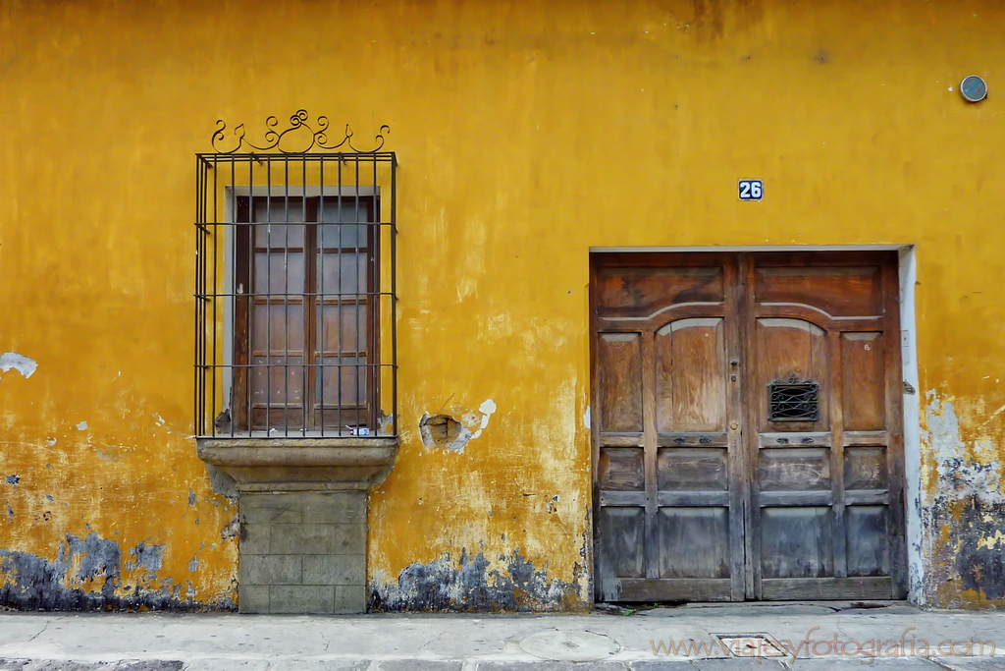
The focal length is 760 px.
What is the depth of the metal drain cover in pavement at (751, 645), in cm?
388.7
